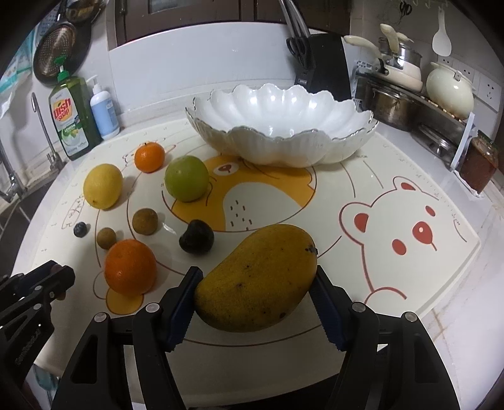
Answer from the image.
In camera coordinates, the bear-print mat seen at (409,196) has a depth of 21cm.
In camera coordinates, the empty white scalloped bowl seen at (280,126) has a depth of 32cm.
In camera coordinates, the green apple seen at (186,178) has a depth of 18cm.
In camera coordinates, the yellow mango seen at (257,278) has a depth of 9cm.
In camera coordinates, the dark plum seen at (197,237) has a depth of 15cm.
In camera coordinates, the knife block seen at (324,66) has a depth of 36cm.
